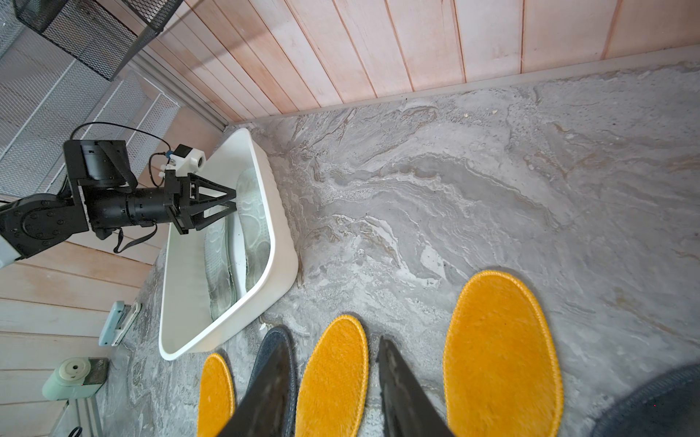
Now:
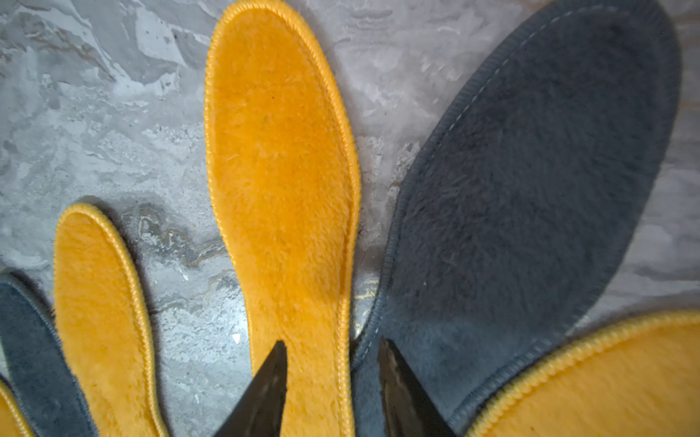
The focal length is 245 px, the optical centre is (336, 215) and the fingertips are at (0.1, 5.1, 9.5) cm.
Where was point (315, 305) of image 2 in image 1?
out of view
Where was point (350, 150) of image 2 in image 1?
[557, 379]
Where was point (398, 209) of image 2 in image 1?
out of view
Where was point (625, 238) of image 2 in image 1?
out of view
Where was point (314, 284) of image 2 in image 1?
out of view
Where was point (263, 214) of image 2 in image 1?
[481, 386]
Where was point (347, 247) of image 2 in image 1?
out of view
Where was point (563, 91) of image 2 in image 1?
out of view
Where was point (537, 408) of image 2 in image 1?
out of view
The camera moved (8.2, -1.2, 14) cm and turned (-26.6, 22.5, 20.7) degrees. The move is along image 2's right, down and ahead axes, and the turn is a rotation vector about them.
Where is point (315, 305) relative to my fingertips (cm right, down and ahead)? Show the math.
Match in image 1: out of view, so can't triangulate
Depth by eye ≈ 12.4 cm
Right of the camera ≈ -1.1 cm
Down from the camera ≈ 4.3 cm
From the fingertips = (right, down, depth) − fingertips = (-1.1, 4.3, 12.4) − (0.1, 5.1, 9.5) = (-1.2, -0.8, 2.9) cm
Is that point where the fingertips would close? no
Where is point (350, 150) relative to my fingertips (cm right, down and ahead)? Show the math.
Match in image 1: (557, 379)
Lens distortion: small
Corrected for the turn = (557, 379) rotated by (26.6, -22.5, -20.7) degrees = (423, 184)
Parallax in x = 423 − 350 = 73 px
Pixels from centre = 423 − 336 = 87 px
Depth = (focal length × move right − pixels from centre × move ahead) / parallax = (245 × 8.2 − 87 × 14) / 73 = (2009 − 1218) / 73 = 791 / 73 = 10.8 cm
Right of the camera ≈ 0.7 cm
Down from the camera ≈ -2.7 cm
From the fingertips = (right, down, depth) − fingertips = (0.7, -2.7, 10.8) − (0.1, 5.1, 9.5) = (0.6, -7.8, 1.3) cm
Is that point where the fingertips would close? no
